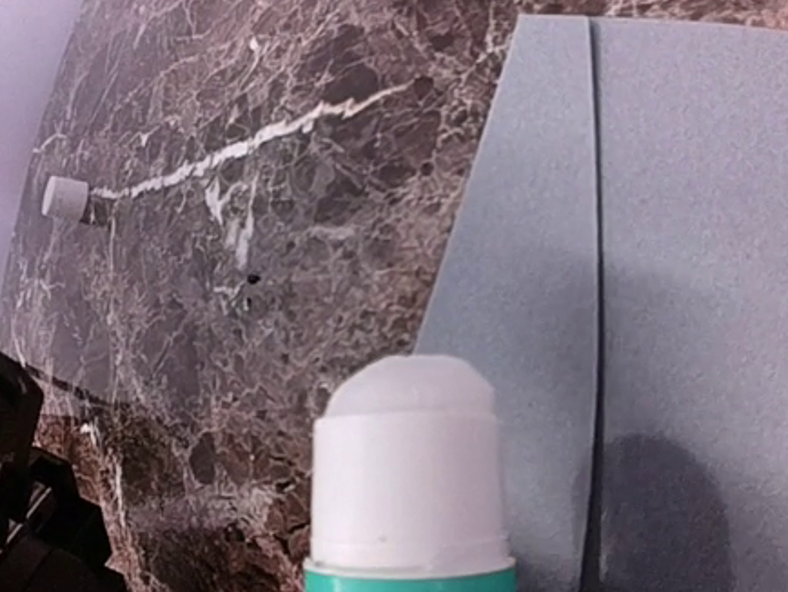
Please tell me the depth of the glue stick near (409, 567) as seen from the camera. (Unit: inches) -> Approximately 2.1 inches
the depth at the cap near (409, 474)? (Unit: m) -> Approximately 0.057 metres
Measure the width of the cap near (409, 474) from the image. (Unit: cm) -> Approximately 1.9 centimetres
